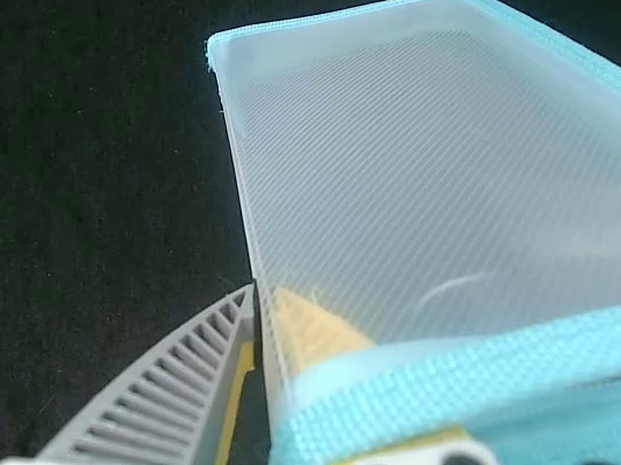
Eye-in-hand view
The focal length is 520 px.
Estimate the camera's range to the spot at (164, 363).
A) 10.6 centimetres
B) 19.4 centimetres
A)
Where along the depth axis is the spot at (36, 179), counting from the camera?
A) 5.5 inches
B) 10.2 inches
B)
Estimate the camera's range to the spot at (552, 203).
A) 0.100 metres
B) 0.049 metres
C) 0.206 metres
C)
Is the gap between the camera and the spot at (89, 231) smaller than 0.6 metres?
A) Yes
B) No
A)
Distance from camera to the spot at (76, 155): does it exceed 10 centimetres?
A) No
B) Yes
B)
